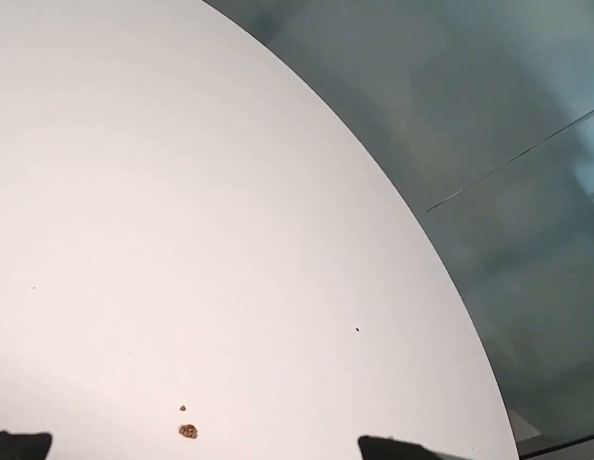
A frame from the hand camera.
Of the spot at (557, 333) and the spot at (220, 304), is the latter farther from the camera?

nope

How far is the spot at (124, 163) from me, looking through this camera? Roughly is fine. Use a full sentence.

Relative to the camera, the spot at (124, 163) sits at a depth of 37 centimetres.

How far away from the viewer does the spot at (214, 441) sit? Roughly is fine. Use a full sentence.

The estimated depth of the spot at (214, 441) from the camera is 30 centimetres.

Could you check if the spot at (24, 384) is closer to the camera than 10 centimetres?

nope

